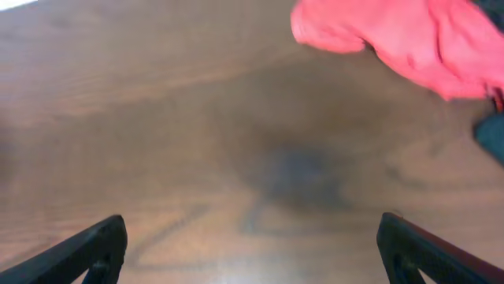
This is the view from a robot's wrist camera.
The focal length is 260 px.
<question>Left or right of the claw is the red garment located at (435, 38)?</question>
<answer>Right</answer>
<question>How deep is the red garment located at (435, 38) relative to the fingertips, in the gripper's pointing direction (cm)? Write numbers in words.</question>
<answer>Twenty-six centimetres</answer>
